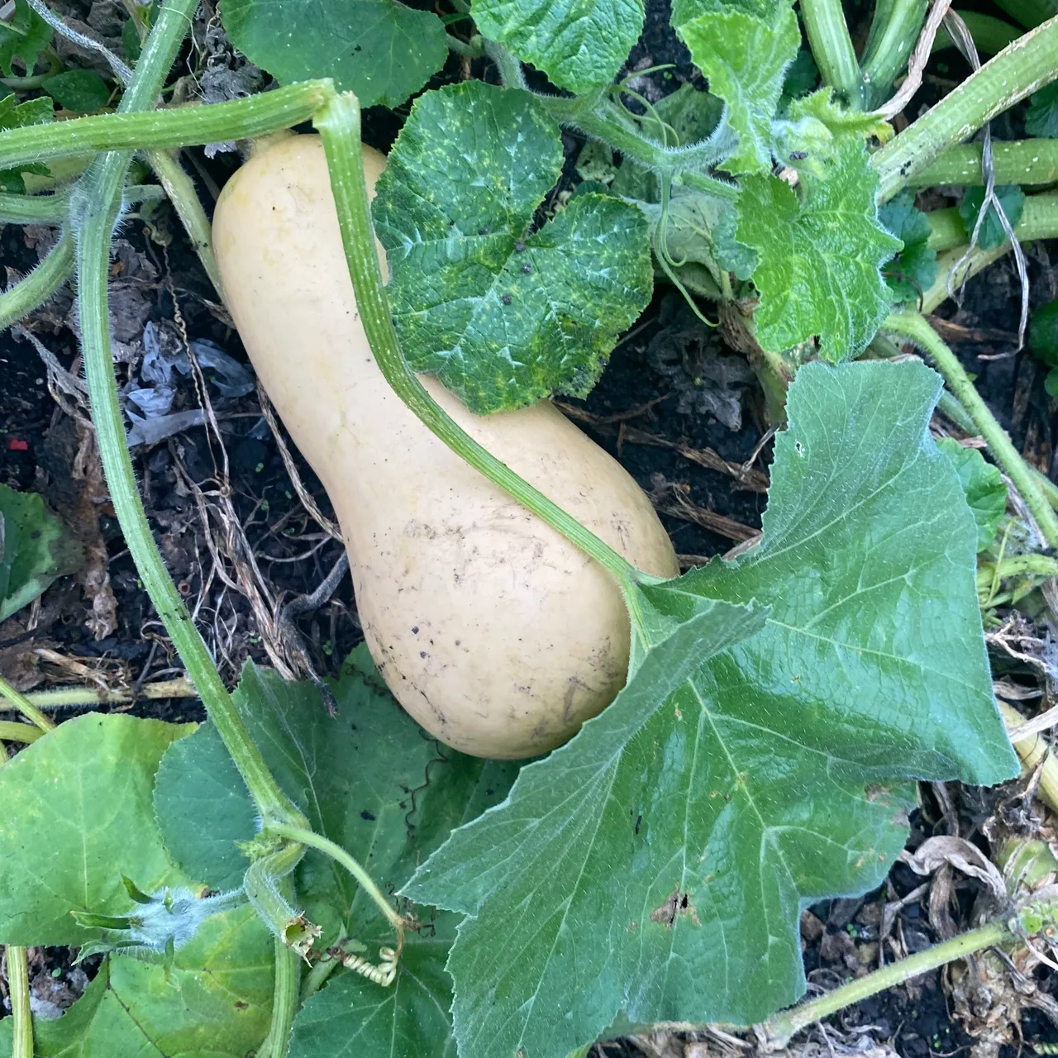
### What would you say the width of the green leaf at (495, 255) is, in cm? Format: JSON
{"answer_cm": 12.0}

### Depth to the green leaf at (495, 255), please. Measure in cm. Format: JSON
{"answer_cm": 55.5}

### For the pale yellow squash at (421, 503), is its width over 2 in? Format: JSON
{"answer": true}

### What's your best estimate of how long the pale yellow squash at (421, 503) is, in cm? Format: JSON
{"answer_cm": 25.2}

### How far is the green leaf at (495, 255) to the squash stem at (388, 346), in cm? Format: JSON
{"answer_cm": 6.1}

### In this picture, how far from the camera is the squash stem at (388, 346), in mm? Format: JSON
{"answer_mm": 523}

